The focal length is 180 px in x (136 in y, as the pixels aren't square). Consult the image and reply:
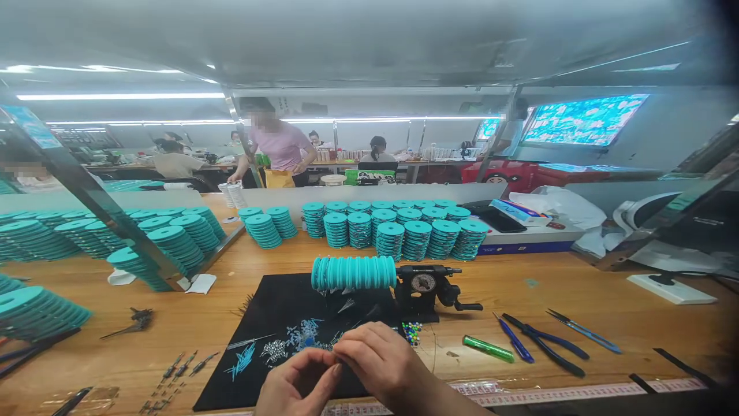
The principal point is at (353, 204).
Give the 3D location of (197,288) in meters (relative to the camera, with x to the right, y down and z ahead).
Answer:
(-0.434, 0.309, 0.506)

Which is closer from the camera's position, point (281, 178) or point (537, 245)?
point (537, 245)

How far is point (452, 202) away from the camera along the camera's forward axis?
70.5 centimetres

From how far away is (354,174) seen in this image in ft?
4.135

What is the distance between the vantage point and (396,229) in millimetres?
542

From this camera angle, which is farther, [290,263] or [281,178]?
[281,178]

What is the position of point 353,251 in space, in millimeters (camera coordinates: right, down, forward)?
(6, 219, 651)

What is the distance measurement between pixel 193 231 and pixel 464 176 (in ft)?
4.845

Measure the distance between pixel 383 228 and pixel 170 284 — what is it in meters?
0.617

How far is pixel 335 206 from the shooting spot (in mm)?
684

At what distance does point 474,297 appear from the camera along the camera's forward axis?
1.571ft

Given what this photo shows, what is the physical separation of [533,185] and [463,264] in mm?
974

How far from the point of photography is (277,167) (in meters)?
1.383

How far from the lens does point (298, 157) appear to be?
1.309 meters

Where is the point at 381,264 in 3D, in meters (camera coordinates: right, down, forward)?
(0.079, 0.215, 0.495)

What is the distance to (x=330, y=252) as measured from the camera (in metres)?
0.650

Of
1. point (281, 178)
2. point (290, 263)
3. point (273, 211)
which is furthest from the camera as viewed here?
point (281, 178)

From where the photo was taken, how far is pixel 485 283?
1.712ft

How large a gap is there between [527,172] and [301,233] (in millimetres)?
1358

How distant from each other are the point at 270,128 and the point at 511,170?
1511 mm

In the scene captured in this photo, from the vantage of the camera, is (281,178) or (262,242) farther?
(281,178)

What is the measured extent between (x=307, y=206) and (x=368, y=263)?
14.00 inches

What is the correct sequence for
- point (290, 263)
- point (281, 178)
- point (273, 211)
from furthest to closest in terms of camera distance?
point (281, 178) > point (273, 211) > point (290, 263)
